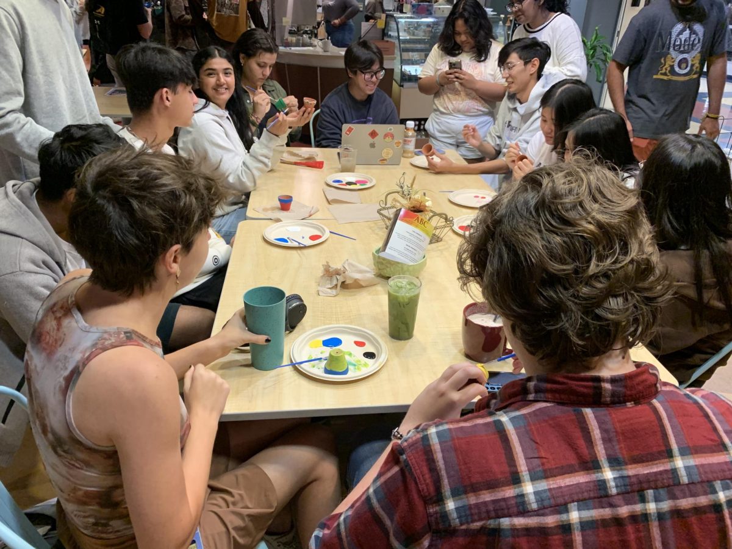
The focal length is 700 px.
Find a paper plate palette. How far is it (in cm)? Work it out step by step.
Pixel: (345, 340)
Edges: (290, 350), (387, 352)
Size in pixels = √((387 − 290)² + (352 − 350)²) = 97 px
True size ≈ 23.5 cm
Depth = focal length × true size ÷ size in pixels = 700 × 23.5 ÷ 97 = 169.6 cm
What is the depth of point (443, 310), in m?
1.88
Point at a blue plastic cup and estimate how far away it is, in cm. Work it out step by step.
Pixel: (266, 324)
Edges: (263, 286), (269, 369)
Size in pixels = √((269 − 263)² + (369 − 286)²) = 83 px
True size ≈ 19.0 cm
Depth = focal length × true size ÷ size in pixels = 700 × 19.0 ÷ 83 = 160.2 cm
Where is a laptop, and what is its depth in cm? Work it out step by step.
Pixel: (374, 143)
Edges: (340, 135), (401, 147)
Size in pixels = √((401 − 340)² + (147 − 135)²) = 62 px
True size ≈ 26.8 cm
Depth = focal length × true size ÷ size in pixels = 700 × 26.8 ÷ 62 = 302.6 cm
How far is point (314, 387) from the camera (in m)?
1.59
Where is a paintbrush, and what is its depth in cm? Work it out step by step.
Pixel: (301, 362)
Edges: (272, 368), (327, 357)
Size in pixels = √((327 − 272)² + (368 − 357)²) = 56 px
True size ≈ 13.0 cm
Depth = focal length × true size ÷ size in pixels = 700 × 13.0 ÷ 56 = 162.5 cm
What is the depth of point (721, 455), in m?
1.08
